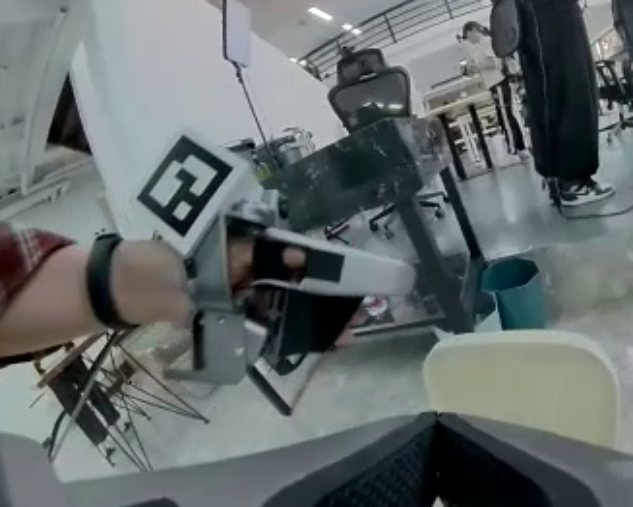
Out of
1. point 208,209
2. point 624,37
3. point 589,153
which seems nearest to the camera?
point 208,209

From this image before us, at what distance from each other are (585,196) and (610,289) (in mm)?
494

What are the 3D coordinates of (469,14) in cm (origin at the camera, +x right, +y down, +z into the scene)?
(236.4, -460.3, 418.5)

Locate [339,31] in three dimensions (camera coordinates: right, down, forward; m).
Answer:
(0.132, -4.775, 5.790)

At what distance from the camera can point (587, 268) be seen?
29.37 inches

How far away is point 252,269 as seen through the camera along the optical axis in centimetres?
19.8

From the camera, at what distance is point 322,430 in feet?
3.615

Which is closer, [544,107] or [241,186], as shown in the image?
[241,186]

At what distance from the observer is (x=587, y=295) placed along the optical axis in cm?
77.4

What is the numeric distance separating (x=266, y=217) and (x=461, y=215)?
868 mm

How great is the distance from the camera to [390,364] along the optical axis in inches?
48.18

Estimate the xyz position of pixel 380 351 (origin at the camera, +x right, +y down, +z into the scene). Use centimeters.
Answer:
(28.5, 47.0, 135.4)

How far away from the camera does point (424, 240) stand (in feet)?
1.909

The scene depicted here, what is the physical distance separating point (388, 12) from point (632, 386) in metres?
7.067

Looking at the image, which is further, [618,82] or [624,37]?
[618,82]

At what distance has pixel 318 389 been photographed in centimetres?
135.3

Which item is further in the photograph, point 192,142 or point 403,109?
point 403,109

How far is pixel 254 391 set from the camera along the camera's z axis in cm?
164.2

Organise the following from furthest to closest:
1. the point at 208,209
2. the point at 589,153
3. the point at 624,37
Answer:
the point at 589,153
the point at 624,37
the point at 208,209

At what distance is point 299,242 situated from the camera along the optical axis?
19.0 centimetres

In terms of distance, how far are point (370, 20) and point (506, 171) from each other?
5.185 m

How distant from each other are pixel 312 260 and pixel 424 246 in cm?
45.6

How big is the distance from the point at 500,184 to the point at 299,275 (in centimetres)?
221.7
